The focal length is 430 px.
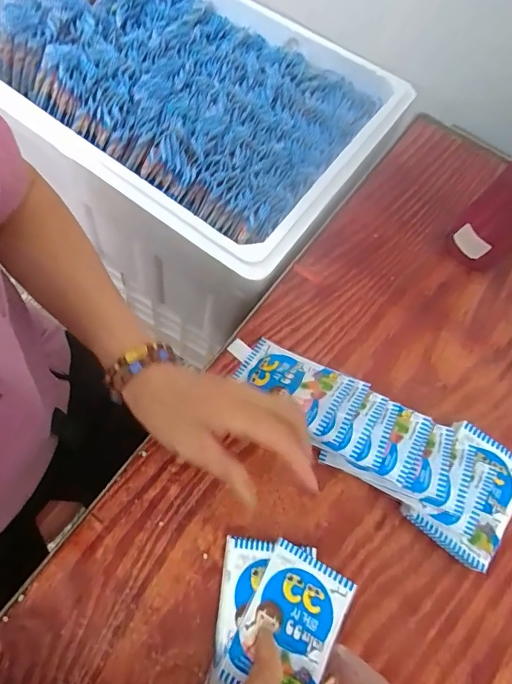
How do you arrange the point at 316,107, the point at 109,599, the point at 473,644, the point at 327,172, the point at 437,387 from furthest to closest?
the point at 316,107 → the point at 327,172 → the point at 437,387 → the point at 473,644 → the point at 109,599

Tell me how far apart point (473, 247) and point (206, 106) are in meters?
0.395

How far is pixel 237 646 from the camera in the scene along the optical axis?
1.070 feet

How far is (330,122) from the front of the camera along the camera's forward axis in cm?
58.4

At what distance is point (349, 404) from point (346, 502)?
8.8cm

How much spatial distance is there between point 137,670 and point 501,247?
1.692 ft

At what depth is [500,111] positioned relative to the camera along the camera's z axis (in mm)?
791

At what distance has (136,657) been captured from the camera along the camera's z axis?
332 millimetres

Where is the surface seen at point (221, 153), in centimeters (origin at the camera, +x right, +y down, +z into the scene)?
(-4.8, -24.3, 53.5)

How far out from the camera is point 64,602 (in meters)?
0.334

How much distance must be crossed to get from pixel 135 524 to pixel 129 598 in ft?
0.177

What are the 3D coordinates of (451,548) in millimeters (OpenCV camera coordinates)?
(159, 170, 384)

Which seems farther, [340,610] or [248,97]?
[248,97]

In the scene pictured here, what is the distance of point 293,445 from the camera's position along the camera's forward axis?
0.299 meters

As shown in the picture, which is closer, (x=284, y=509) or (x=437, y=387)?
(x=284, y=509)

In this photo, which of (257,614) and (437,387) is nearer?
(257,614)

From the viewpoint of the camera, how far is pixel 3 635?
0.318 meters

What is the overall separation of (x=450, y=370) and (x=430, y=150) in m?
0.302

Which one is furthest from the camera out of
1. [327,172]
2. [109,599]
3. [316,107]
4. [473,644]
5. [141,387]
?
[316,107]

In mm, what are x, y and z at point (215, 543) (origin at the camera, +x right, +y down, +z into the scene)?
(-38, 170, 370)

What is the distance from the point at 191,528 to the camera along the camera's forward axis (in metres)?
0.370

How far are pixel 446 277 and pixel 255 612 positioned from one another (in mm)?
390

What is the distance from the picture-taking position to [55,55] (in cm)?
54.2
